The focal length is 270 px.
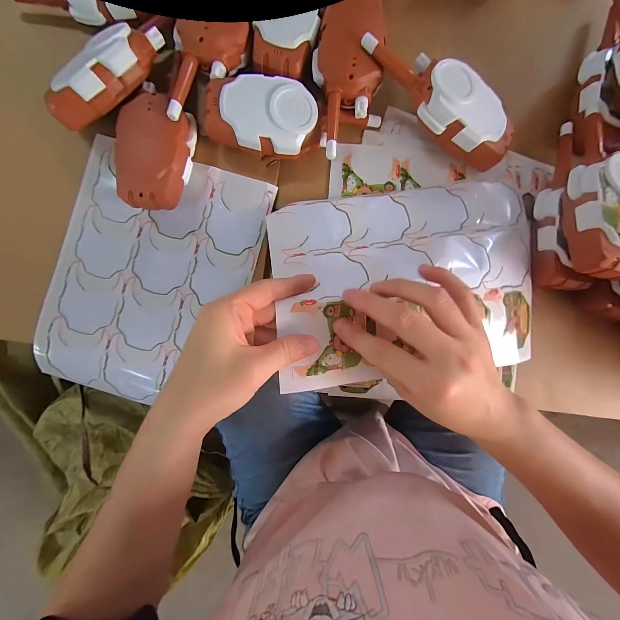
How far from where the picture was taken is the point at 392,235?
0.858 feet

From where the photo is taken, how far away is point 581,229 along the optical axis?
0.756 ft

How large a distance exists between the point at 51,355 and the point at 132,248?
0.143m

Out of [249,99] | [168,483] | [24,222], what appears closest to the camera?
[168,483]

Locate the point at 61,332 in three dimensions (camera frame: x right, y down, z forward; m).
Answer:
(-0.259, 0.024, 0.278)

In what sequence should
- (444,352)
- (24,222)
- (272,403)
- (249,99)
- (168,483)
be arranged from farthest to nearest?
(24,222)
(272,403)
(249,99)
(168,483)
(444,352)

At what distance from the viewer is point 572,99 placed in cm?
28.3

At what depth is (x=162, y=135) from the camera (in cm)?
24.9

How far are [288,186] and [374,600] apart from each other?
1.072 feet

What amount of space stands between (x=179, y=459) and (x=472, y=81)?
1.314 feet

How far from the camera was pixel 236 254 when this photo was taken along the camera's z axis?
0.912 feet

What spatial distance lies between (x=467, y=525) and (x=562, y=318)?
0.237 meters

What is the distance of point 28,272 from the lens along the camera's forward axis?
405mm

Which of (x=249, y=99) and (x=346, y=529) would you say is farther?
(x=249, y=99)

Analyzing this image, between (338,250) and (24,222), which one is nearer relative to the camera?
(338,250)

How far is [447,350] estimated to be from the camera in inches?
6.64

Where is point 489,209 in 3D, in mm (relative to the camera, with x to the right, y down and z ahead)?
(184, -103, 275)

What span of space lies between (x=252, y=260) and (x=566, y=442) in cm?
30.6

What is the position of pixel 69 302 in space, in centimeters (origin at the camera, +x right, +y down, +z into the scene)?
(-24.9, -0.7, 27.7)

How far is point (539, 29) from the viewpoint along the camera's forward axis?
30.7 centimetres

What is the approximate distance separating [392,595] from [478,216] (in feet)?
1.008

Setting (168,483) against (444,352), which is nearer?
(444,352)

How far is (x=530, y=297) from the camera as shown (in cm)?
27.5
